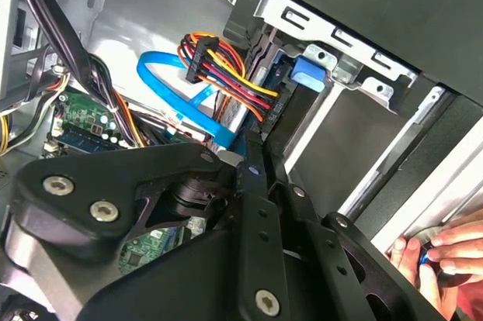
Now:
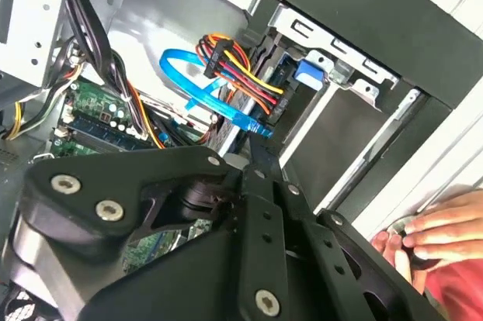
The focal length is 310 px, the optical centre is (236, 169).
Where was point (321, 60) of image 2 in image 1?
[321, 55]
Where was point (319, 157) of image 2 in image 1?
[328, 166]
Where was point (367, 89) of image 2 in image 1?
[379, 89]
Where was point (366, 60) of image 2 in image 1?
[376, 53]
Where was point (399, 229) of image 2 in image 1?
[423, 240]
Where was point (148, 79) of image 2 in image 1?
[141, 87]
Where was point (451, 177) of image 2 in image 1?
[478, 187]
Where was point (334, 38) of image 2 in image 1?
[335, 28]
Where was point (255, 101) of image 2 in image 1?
[247, 108]
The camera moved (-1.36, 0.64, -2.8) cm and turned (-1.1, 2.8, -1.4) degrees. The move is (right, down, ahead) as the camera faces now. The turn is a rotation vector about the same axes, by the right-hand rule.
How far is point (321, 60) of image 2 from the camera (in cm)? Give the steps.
Match in image 1: (321, 55)
Lens distortion: small
Corrected for the turn = (321, 55) rotated by (1.1, -2.8, 1.4) degrees = (308, 52)
Shift in x = 308 - 321 = -13 px
Pixels from centre = 308 - 236 = 72 px
Depth = (focal length × move right - pixels from centre × move ahead) / shift = (310 × (-1.36) - 72 × (-2.8)) / (-13) = (-421.6 - (-201.6)) / (-13) = -220 / (-13) = 16.9 cm
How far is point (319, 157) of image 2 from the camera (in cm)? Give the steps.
Match in image 1: (328, 166)
Lens distortion: small
Corrected for the turn = (328, 166) rotated by (1.1, -2.8, 1.4) degrees = (312, 162)
Shift in x = 312 - 319 = -7 px, too small to triangulate
Depth by eye ≈ 29.0 cm
